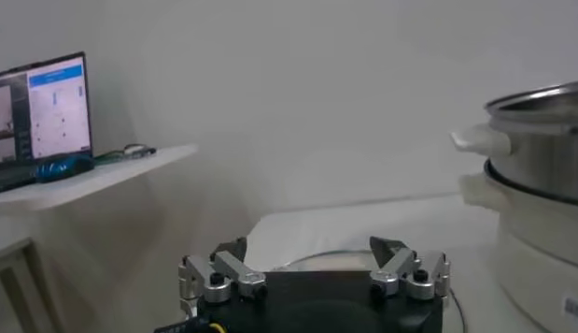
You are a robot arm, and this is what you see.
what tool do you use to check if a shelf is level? A spirit level
How much distance separates the camera from point (289,204)? About 76.8 cm from the camera.
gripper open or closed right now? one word Open
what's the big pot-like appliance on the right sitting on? A white tabletop
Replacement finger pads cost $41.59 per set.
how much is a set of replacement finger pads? A set of replacement finger pads costs $41.59.
Could you tell me how far apart the monitor at (40,108) and the steamer at (542,220) really are? 98.7 cm
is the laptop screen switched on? Yes, it's on
